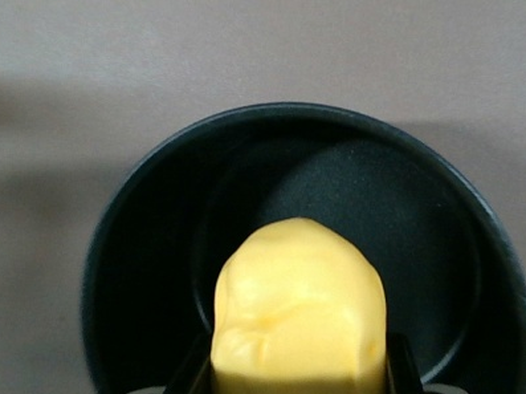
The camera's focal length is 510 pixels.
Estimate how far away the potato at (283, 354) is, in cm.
13.6
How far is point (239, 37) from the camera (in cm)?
26.6
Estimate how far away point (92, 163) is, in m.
0.285
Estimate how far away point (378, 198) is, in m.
0.241
